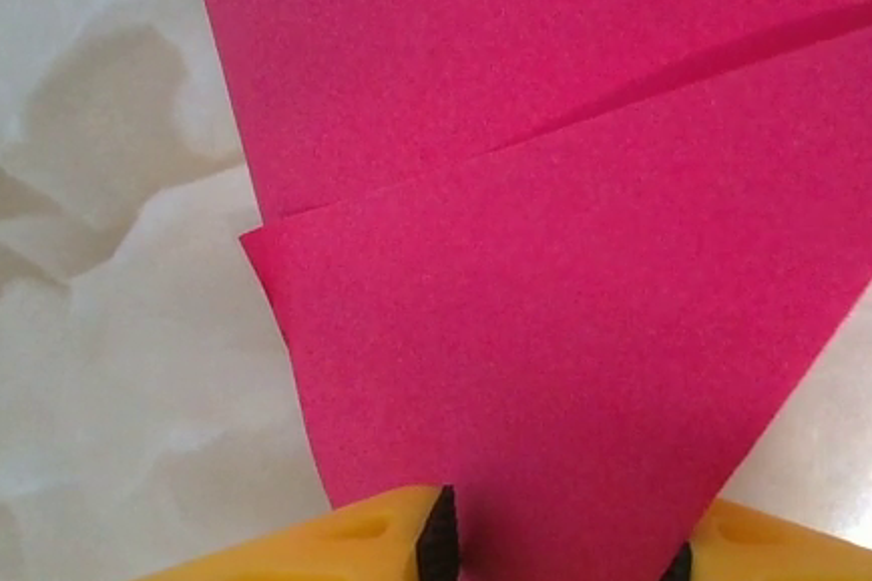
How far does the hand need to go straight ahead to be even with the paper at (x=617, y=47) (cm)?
2.7

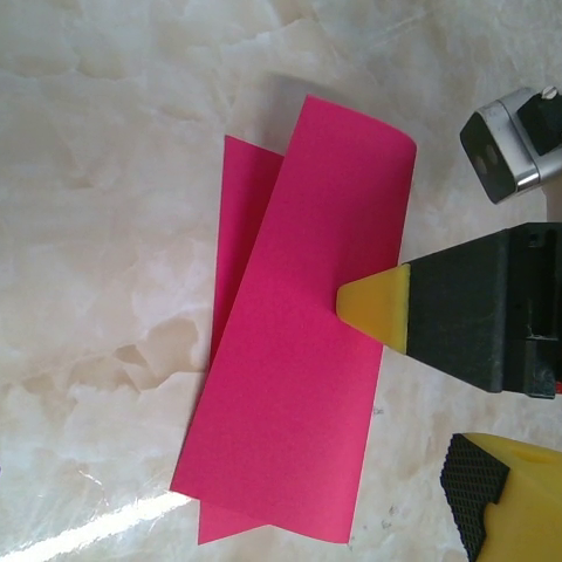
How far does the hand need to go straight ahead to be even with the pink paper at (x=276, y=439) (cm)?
9.2

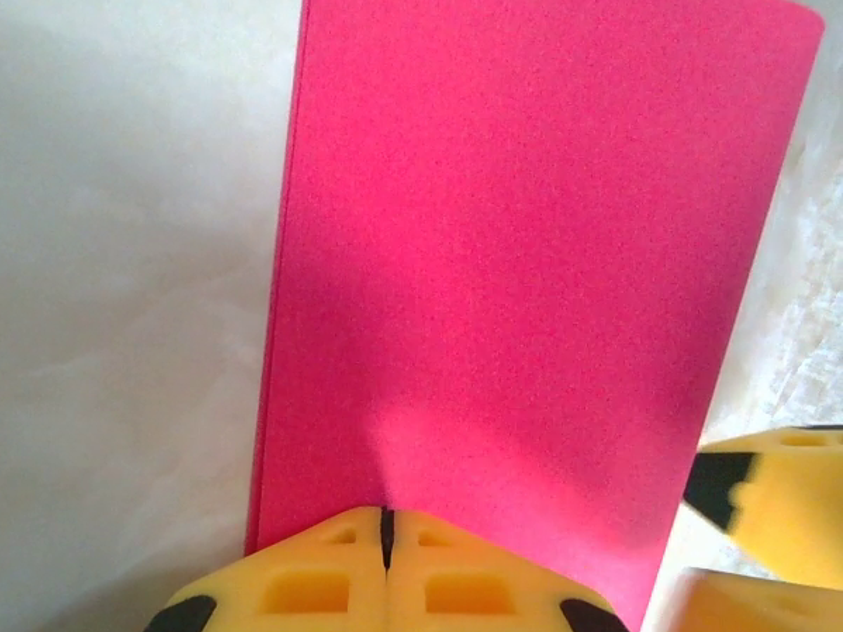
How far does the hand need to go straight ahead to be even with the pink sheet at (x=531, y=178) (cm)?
2.4

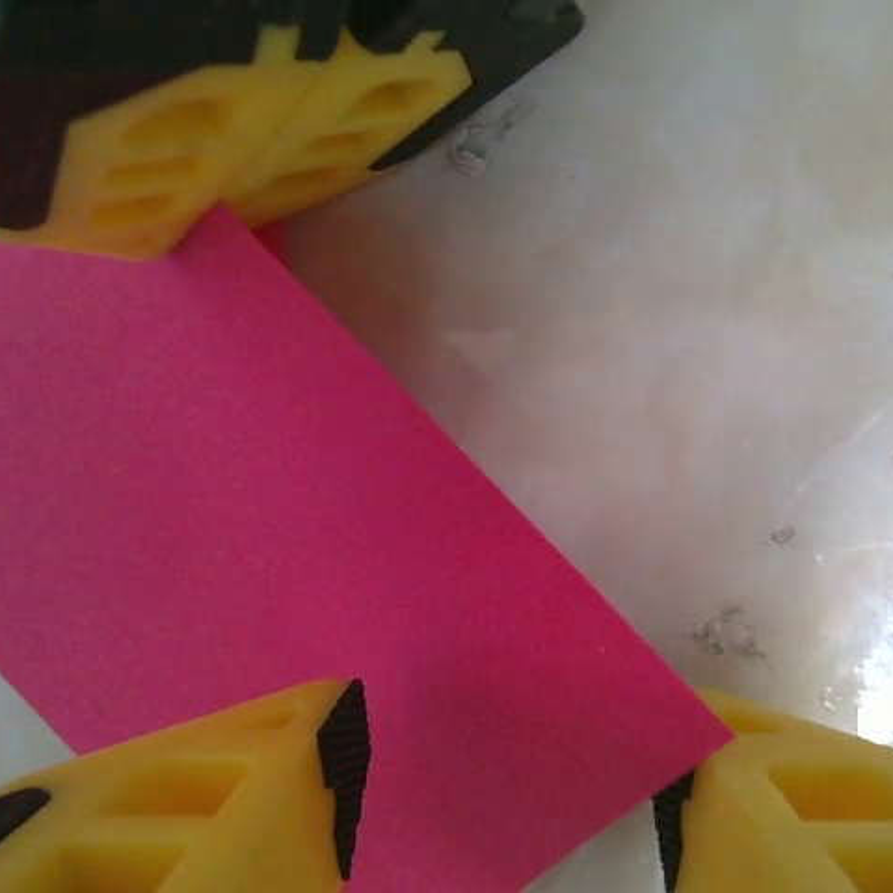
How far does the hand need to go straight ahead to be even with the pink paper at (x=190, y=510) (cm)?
2.6

